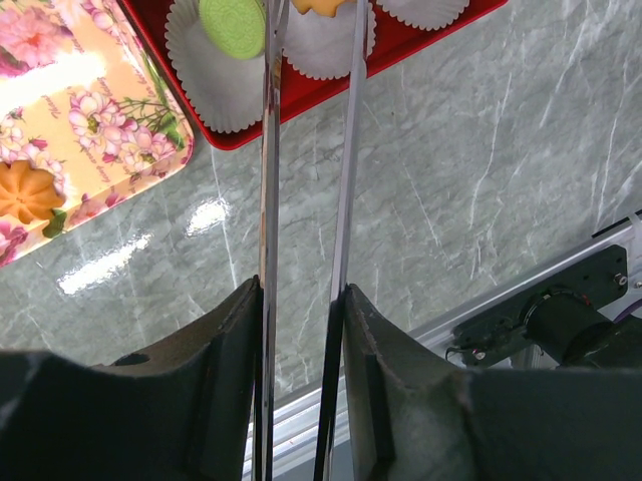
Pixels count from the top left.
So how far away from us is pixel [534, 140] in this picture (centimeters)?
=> Roughly 33.8 cm.
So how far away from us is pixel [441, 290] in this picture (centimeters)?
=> Roughly 38.2 cm.
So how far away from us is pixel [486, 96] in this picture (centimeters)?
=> Roughly 31.2 cm.
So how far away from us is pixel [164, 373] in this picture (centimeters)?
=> Roughly 6.1 cm.
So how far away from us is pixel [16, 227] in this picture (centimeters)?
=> Roughly 26.9 cm.
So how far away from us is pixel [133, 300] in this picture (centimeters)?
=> Roughly 31.4 cm.
